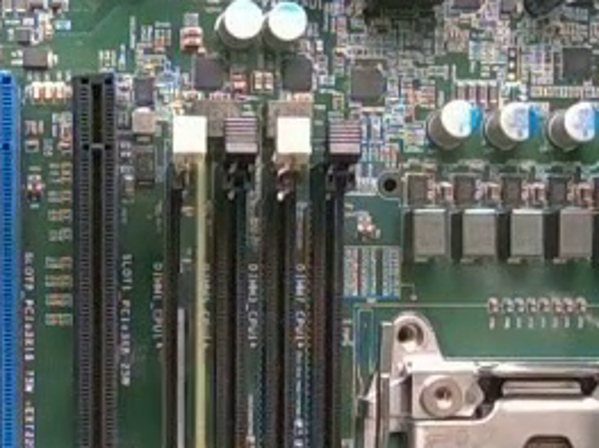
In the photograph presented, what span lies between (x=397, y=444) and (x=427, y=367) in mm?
18

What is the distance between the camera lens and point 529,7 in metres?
0.210

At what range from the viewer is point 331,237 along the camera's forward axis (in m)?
0.196

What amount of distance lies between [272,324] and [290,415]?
20mm

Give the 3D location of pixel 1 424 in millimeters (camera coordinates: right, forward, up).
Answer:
(-60, 172, -40)

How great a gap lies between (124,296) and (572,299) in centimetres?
9.8

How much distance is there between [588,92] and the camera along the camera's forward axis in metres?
0.212

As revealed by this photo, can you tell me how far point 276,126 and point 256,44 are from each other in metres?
0.027

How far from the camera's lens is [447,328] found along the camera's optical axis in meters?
0.201

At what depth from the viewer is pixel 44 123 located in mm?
187

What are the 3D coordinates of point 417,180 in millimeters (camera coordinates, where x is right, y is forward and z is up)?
(25, 201, 9)

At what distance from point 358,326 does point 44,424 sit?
0.232ft

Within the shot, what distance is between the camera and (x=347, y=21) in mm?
203

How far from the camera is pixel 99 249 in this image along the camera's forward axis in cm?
18.4

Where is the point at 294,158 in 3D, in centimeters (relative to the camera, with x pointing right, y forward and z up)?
(-0.1, 18.0, 1.3)

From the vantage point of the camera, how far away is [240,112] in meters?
0.193

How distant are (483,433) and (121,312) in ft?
0.265

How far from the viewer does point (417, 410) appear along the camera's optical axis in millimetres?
194
